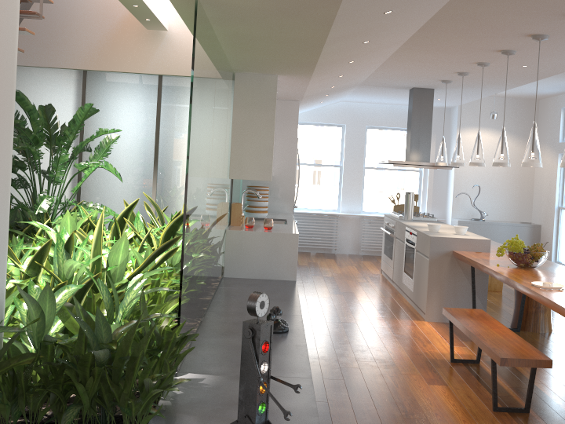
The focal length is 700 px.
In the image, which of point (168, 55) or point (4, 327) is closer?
point (4, 327)

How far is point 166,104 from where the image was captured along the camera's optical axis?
7050 mm

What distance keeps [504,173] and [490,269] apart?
5.83 meters

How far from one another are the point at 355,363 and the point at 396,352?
1.64 feet

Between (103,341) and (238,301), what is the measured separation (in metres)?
2.57

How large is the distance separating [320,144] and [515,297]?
18.2ft

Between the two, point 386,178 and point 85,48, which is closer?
point 85,48

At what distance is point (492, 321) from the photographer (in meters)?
5.11

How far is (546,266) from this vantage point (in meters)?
5.92

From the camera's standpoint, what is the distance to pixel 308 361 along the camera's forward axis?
3.89 m

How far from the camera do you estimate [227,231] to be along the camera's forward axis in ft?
21.3

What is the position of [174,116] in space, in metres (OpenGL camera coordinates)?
(-1.09, 0.97, -7.06)

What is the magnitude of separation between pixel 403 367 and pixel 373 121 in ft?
22.5

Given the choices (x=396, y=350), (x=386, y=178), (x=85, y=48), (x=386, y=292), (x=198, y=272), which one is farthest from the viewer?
(x=386, y=178)

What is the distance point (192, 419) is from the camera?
2.96m

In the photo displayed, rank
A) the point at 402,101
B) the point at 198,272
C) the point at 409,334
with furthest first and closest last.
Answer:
the point at 402,101 > the point at 409,334 > the point at 198,272

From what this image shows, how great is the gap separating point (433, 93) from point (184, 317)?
6.03m

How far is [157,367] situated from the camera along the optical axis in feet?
10.5

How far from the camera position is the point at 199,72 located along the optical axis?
147 inches

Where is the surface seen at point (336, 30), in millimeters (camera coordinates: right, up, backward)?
(325, 1100, -4157)

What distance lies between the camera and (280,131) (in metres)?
8.91

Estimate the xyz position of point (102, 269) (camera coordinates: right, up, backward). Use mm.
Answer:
(-980, -312, -3855)

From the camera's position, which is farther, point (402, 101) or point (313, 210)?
point (313, 210)
